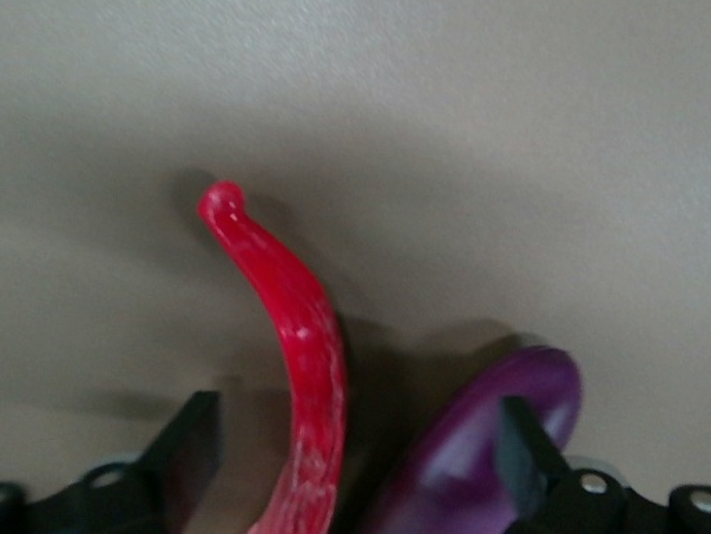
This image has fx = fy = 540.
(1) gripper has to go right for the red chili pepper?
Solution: No
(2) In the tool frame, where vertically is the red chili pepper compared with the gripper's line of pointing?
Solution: Target offset 3.8 cm up.
